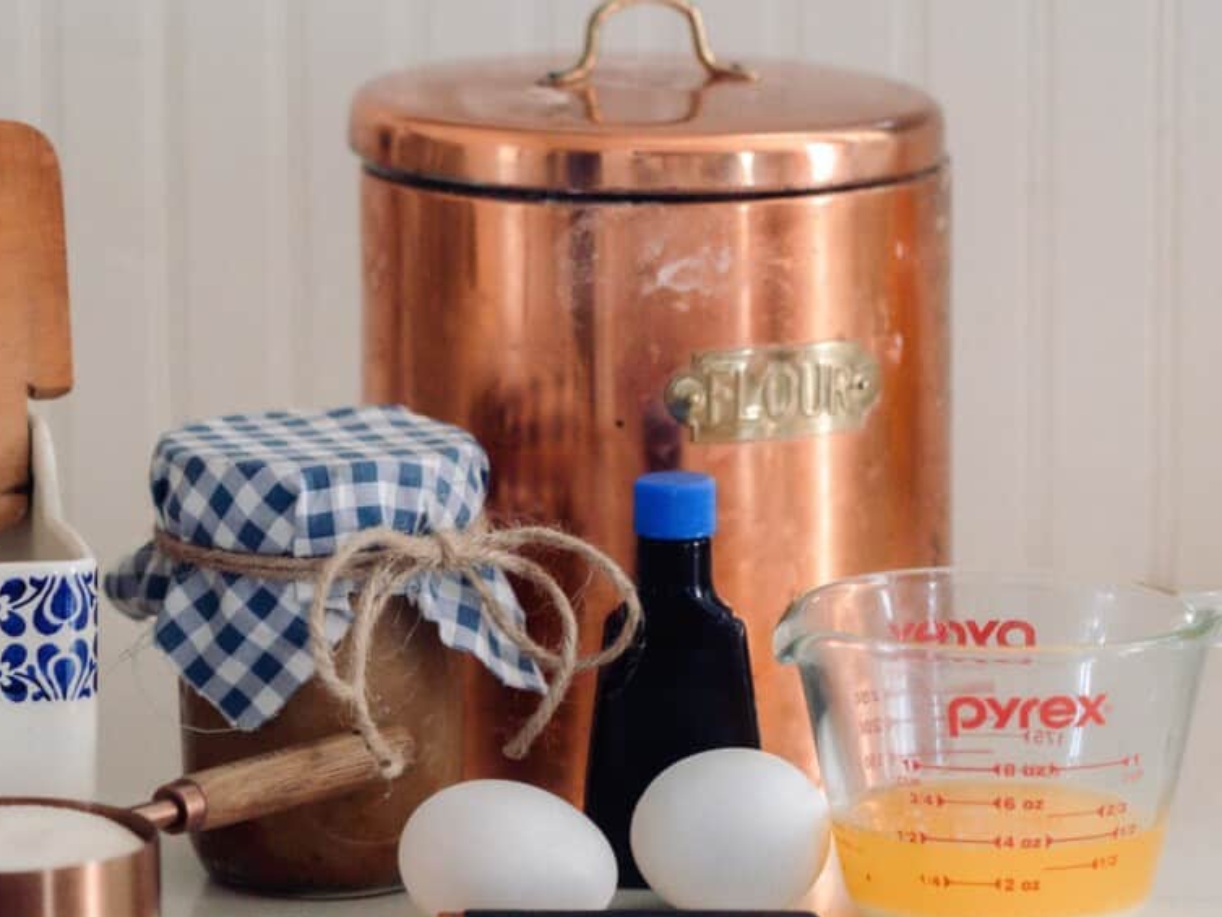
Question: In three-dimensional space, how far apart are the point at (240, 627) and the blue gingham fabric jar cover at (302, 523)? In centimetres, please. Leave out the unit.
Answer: 3.6

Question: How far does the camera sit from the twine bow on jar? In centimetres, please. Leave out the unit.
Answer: 105.3

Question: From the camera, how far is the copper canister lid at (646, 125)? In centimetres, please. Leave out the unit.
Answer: 111.5

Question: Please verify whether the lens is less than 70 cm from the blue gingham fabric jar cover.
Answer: No.

